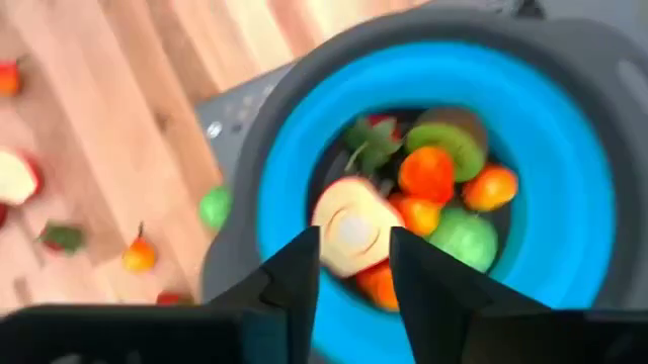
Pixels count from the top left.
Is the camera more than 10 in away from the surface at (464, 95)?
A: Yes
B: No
B
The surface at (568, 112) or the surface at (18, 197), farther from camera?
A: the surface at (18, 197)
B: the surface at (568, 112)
A
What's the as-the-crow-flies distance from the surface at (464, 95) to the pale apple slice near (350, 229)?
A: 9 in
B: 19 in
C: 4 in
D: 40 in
C
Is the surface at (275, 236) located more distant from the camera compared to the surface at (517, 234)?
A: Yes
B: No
B
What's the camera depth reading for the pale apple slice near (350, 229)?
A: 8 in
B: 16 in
A
